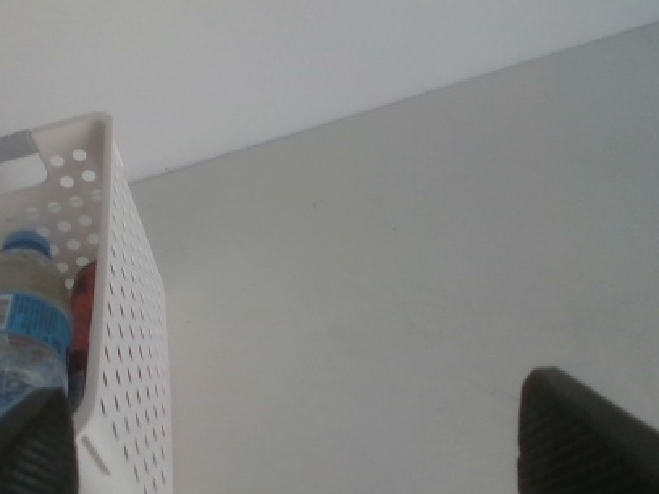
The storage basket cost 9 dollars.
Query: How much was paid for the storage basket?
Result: 9 dollars
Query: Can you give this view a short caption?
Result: White perforated basket on a plain surface
Query: Report the depth value at the spot at [128, 325]. (in meters) Round it.
Result: 0.37 metres.
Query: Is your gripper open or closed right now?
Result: My gripper is open.
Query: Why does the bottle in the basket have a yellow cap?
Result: It doesn't; the cap is blue.
